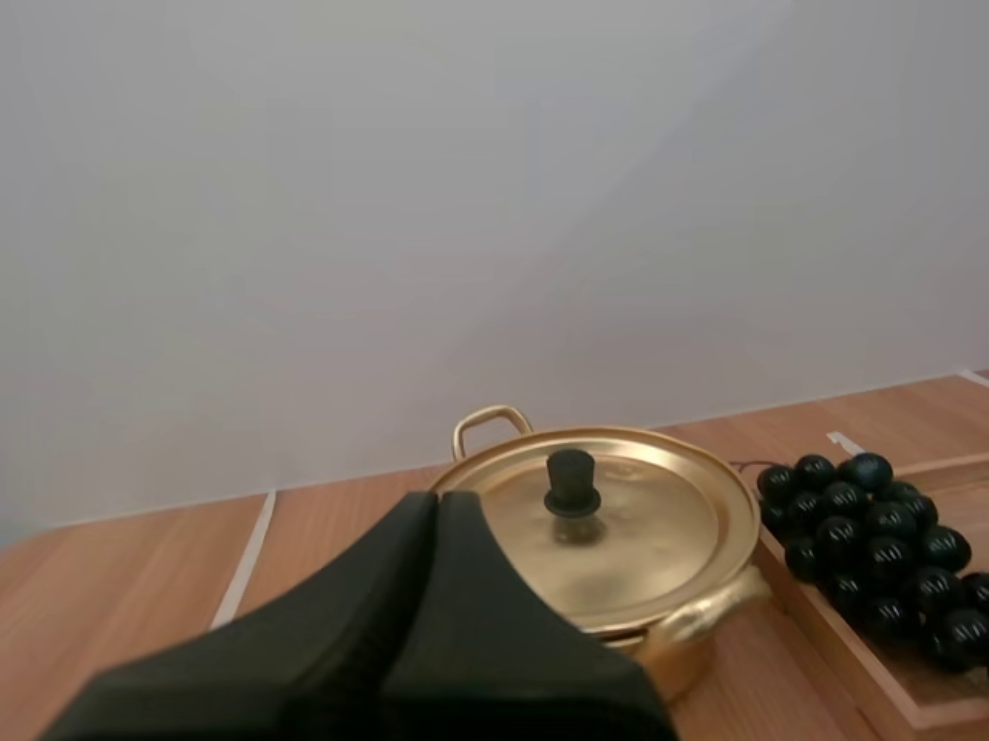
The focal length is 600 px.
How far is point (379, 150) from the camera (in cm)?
41.0
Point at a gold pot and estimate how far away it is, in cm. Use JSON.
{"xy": [651, 570], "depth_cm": 25.1}
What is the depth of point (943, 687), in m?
0.254
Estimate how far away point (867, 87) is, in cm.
43.2
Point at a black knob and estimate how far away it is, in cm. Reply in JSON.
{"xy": [572, 497], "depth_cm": 28.9}
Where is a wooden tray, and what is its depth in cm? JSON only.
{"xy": [912, 703], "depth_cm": 23.4}
